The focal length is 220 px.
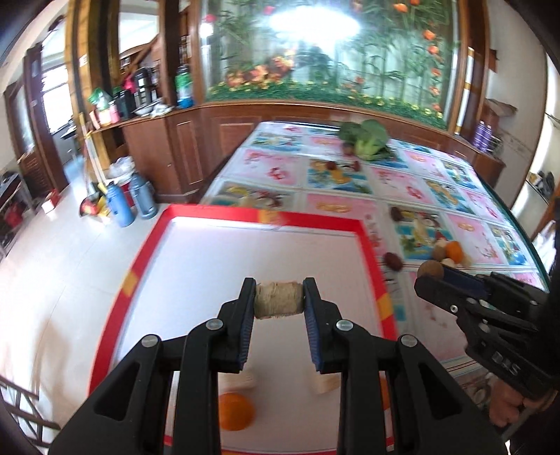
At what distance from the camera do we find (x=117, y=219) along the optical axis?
1321 mm

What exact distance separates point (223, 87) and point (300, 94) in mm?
499

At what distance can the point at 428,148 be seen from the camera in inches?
22.20

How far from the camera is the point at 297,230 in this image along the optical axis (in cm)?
28.1

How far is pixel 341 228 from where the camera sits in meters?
0.277

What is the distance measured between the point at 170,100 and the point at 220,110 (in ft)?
1.258

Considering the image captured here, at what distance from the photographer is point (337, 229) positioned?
0.912 feet

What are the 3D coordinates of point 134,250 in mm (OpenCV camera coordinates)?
(-956, 128, 1201)

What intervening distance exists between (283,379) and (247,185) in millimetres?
302

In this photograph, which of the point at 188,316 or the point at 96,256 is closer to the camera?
the point at 188,316

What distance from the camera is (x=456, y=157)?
544 millimetres

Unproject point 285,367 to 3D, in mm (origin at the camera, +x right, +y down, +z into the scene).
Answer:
(6, 117, 157)

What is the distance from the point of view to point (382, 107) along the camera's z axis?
3.642 feet

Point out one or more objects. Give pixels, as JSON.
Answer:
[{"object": "dark sleeve", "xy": [555, 315]}]

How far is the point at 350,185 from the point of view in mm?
387

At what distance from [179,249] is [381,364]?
0.243 metres

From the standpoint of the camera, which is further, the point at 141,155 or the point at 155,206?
the point at 155,206
